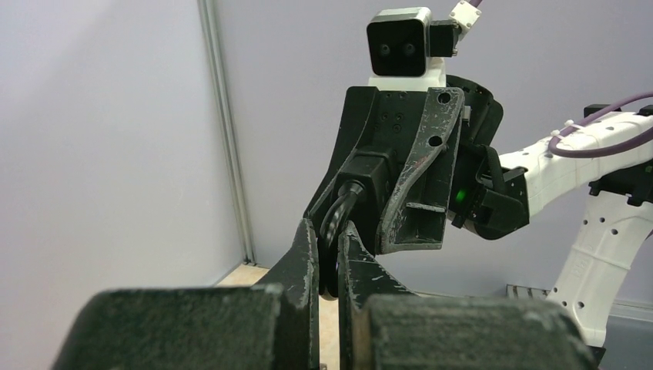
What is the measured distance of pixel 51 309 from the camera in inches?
22.08

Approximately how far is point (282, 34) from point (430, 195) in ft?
2.324

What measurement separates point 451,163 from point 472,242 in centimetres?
66.1

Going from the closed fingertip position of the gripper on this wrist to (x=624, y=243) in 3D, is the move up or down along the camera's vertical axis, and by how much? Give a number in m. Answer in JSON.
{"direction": "down", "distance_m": 0.052}

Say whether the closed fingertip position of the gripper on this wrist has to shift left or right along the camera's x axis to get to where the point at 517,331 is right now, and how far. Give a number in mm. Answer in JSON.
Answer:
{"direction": "right", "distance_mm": 18}

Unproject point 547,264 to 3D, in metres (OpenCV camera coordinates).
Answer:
(0.481, 0.177, 0.733)

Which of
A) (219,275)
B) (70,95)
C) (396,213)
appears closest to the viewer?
(396,213)

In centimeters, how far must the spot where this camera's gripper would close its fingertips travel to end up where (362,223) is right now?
1.4

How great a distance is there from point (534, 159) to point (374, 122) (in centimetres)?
20.5

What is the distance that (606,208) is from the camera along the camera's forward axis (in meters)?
0.406

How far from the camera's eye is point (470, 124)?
0.924 feet

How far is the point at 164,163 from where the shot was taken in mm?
750

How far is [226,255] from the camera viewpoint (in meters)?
0.966

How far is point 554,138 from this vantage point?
349mm

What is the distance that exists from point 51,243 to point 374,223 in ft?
2.101

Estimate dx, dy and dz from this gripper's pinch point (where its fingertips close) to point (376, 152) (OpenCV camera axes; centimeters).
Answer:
(2.4, -3.7, 3.3)

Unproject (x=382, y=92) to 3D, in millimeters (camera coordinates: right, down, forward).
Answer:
(34, -62, 223)

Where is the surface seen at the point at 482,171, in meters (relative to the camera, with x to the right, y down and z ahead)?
(0.136, -0.012, 0.300)

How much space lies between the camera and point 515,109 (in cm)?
65.0

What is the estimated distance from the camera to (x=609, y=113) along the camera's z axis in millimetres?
371

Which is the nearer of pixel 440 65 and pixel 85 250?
pixel 440 65

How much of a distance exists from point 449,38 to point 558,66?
527 millimetres

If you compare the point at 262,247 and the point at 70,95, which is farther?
the point at 262,247

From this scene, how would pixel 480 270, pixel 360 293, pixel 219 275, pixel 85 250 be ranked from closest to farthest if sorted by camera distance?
1. pixel 360 293
2. pixel 85 250
3. pixel 480 270
4. pixel 219 275

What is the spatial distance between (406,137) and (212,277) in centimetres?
85.5

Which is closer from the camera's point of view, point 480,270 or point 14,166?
point 14,166

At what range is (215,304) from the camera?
0.109ft
